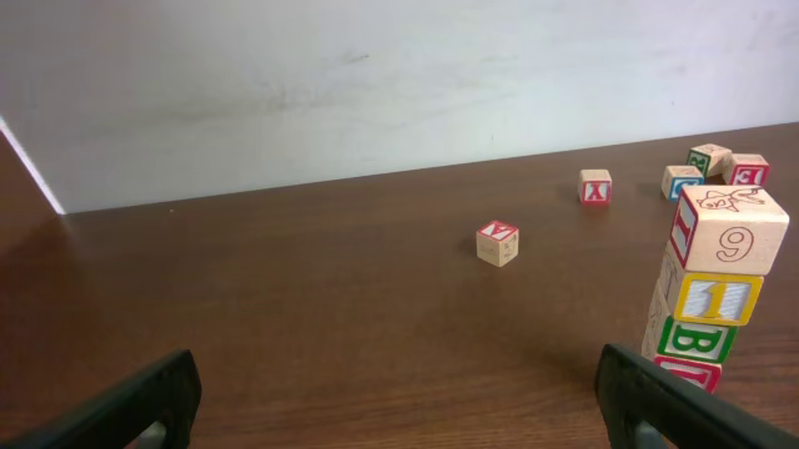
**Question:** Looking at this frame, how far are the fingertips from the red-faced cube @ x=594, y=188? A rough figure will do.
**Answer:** about 439 mm

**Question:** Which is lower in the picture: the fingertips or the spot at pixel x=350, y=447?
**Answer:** the spot at pixel x=350, y=447

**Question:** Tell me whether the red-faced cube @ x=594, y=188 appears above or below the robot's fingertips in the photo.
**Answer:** above

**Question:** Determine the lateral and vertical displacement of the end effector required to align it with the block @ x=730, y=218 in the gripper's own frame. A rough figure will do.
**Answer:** right by 134 mm, up by 3 mm

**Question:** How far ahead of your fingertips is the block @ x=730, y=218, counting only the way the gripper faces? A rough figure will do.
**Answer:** about 77 mm

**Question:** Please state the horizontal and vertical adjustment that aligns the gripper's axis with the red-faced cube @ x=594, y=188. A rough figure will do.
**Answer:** right by 223 mm, down by 94 mm

